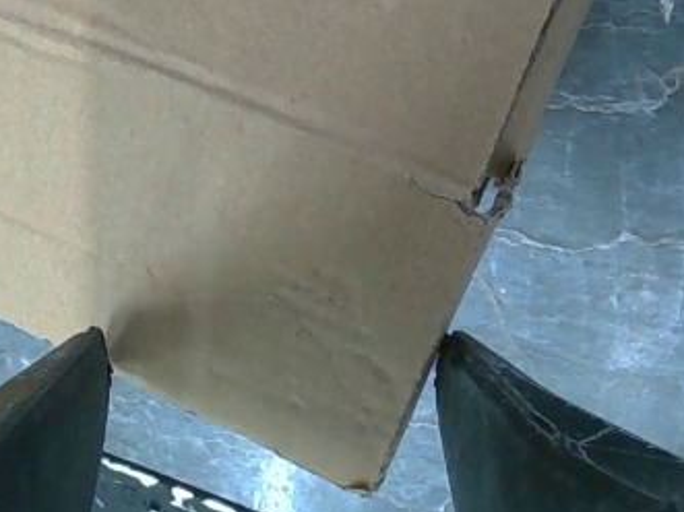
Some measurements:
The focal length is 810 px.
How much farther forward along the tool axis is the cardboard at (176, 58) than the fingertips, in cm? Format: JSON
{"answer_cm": 2.3}
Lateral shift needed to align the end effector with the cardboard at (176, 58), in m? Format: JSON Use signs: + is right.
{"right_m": -0.014}
